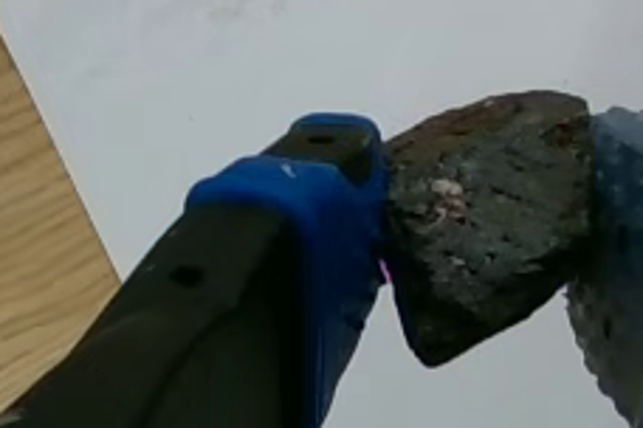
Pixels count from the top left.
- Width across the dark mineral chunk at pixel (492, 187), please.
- roughly 2.3cm
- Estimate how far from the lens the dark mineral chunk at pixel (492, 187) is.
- roughly 12.7cm
